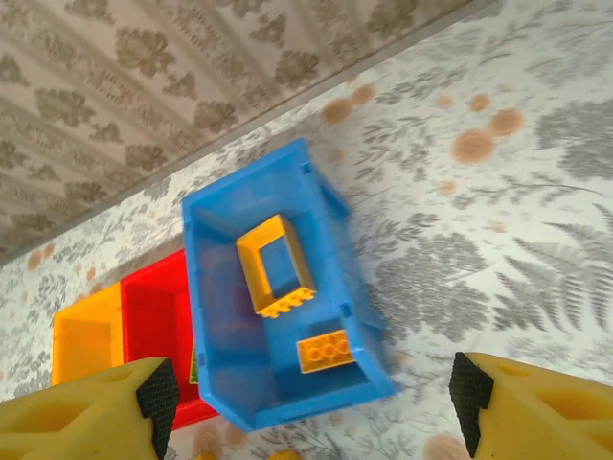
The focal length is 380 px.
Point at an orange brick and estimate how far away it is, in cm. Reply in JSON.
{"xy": [324, 351], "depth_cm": 37.5}
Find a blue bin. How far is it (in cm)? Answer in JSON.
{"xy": [220, 316], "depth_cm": 36.9}
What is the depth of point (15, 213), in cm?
65.6
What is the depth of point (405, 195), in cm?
41.7
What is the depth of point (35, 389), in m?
0.573
